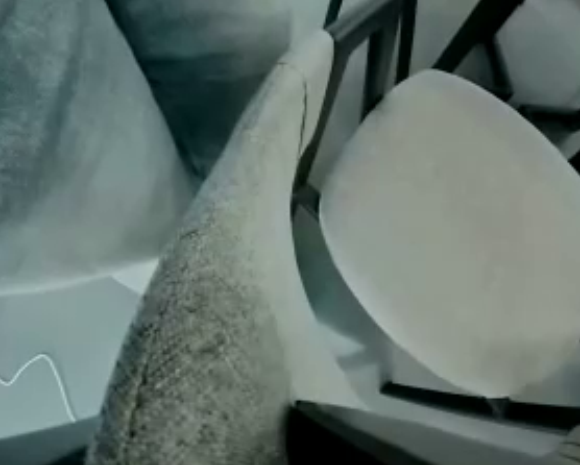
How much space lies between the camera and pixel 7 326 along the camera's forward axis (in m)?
0.713

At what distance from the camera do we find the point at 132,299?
30.64 inches

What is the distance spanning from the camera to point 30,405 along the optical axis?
674mm

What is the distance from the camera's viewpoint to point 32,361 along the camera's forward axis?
27.62 inches

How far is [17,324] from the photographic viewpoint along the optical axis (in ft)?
2.357

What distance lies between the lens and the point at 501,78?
941mm

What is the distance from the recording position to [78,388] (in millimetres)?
704

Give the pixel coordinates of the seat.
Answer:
[468, 230]

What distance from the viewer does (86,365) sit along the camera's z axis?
720 millimetres
